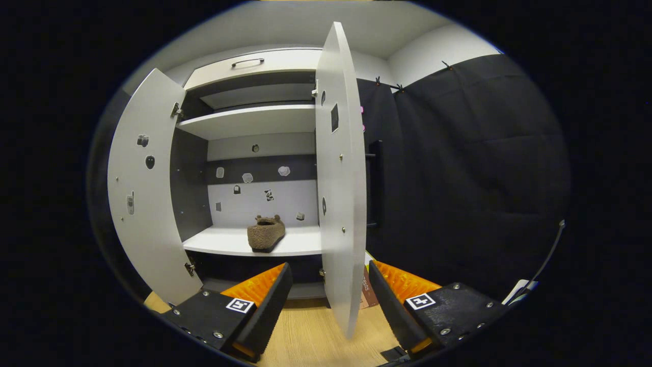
The z-distance from the camera to the spot at pixel 403,111 is 100.2 cm.
The distance from the camera to the spot at pixel 223,283 is 42.8 cm.
Ranking the spot at pixel 255,112 and the spot at pixel 388,235 by depth, the farther comes out as the spot at pixel 388,235.
The spot at pixel 394,121 has a depth from the camera of 98.8 cm.
Measured in 3D, the distance from the spot at pixel 394,121 to the spot at pixel 403,111 is 15.6 cm.
Comparing the spot at pixel 244,198 and the spot at pixel 417,166, the smaller distance from the camera belongs to the spot at pixel 244,198.
